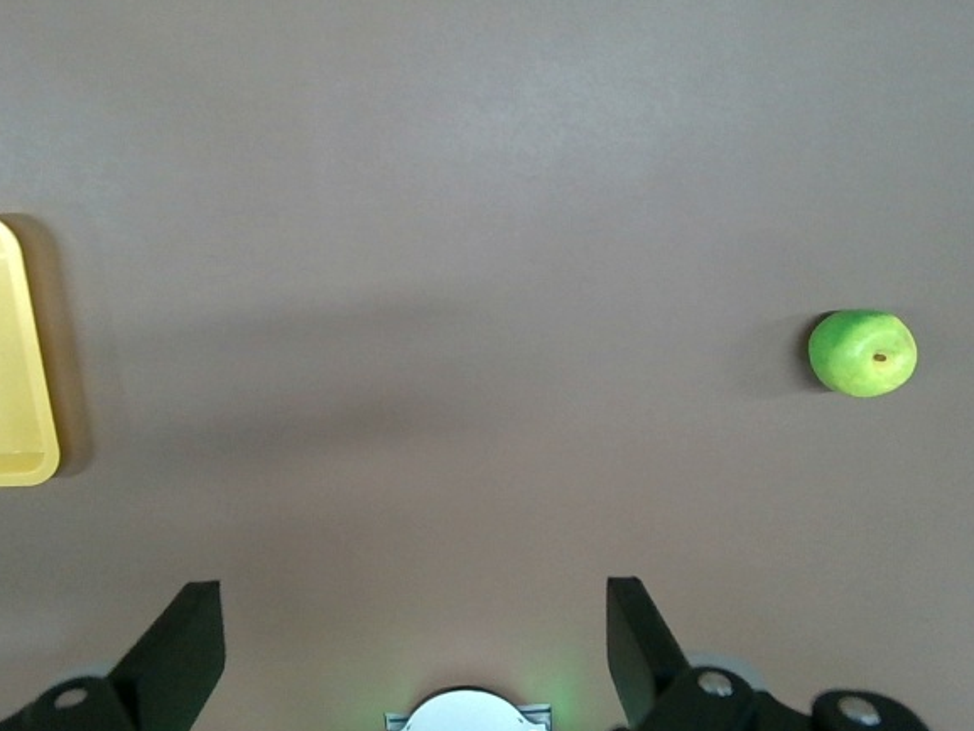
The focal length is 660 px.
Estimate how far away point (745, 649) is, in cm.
70.8
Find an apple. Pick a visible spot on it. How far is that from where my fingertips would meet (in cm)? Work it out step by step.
Where the fingertips would meet: at (415, 591), depth ≈ 16.4 cm
Apple: at (863, 351), depth ≈ 56.2 cm
Ahead = object depth - fingertip depth = 56.2 - 16.4 = 39.8 cm
Right of the fingertips ≈ 36.2 cm
Down from the fingertips ≈ -6.1 cm
Total distance = sqrt(ahead^2 + right^2 + down^2) = sqrt(39.8^2 + 36.2^2 + (-6.1)^2) = 54.1 cm
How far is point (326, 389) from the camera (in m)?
0.646
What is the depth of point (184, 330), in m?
0.634
